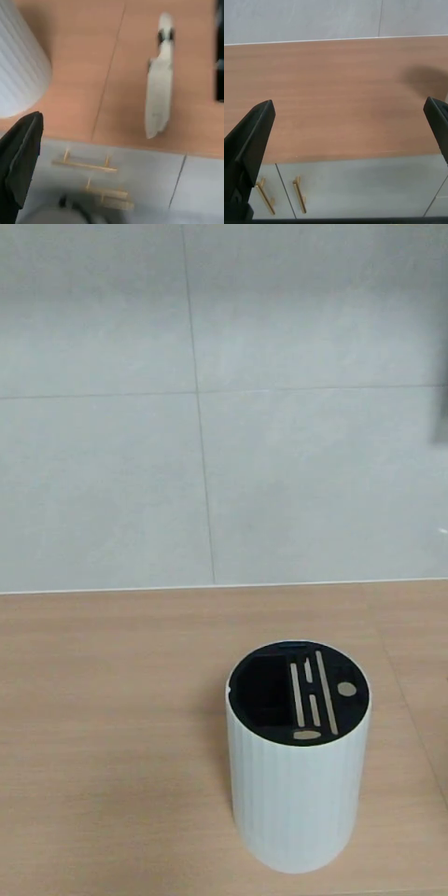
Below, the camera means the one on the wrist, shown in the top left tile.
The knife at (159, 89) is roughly four centimetres across.
